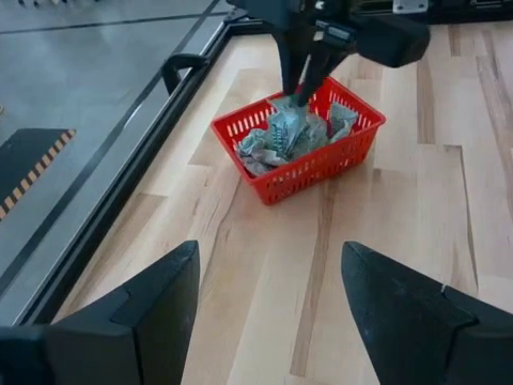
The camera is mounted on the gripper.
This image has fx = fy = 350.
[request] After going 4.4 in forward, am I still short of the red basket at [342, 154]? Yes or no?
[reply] Yes
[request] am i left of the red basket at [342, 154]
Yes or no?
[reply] Yes
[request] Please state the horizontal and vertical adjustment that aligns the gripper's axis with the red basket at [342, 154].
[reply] Right: 3.6 in; down: 1.0 in
